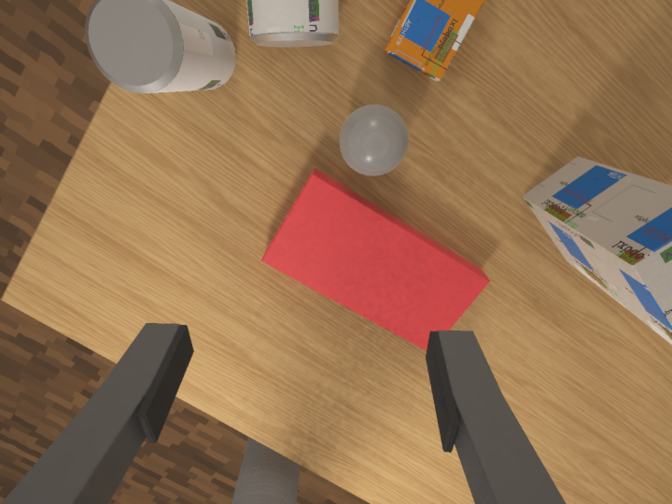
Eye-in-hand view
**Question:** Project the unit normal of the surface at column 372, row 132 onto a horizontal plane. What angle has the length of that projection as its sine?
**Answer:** About 22 degrees

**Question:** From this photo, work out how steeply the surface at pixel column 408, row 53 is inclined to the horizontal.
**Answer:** About 0 degrees

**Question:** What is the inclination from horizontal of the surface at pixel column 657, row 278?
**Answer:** About 0 degrees

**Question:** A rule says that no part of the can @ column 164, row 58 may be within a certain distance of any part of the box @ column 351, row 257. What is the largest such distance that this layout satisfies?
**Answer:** About 10 cm

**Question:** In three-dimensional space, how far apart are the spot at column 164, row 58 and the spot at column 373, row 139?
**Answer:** About 15 cm

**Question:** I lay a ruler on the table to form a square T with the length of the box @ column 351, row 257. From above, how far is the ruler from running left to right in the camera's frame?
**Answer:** About 60 degrees

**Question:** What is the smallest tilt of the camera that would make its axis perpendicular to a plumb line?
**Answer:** About 68 degrees

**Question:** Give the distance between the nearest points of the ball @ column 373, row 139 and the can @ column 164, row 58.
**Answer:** About 10 cm

